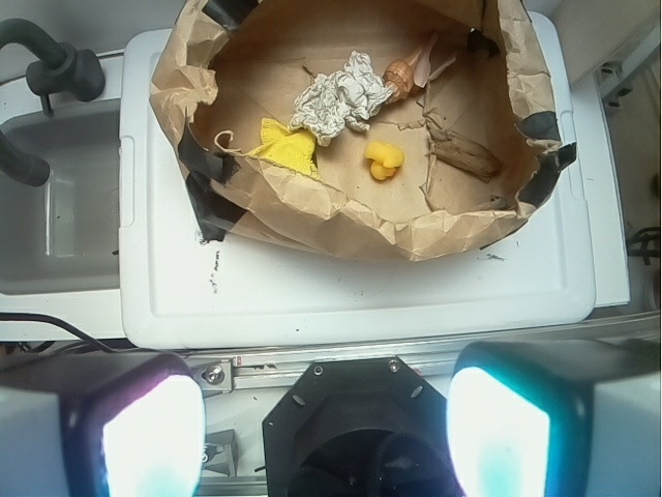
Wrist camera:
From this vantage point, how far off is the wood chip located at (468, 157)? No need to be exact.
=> 0.28 m
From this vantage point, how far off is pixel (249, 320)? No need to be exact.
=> 0.29 m
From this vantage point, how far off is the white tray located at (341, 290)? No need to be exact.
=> 0.30 m
